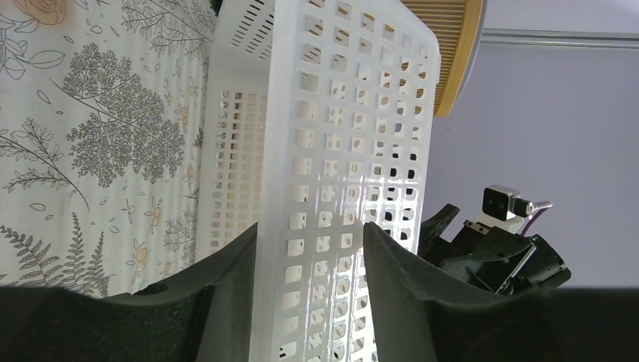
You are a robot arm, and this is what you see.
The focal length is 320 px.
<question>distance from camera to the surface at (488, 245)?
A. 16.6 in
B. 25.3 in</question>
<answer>A. 16.6 in</answer>
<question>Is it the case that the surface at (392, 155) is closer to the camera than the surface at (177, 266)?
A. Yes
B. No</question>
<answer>A. Yes</answer>
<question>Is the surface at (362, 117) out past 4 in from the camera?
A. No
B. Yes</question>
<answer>B. Yes</answer>
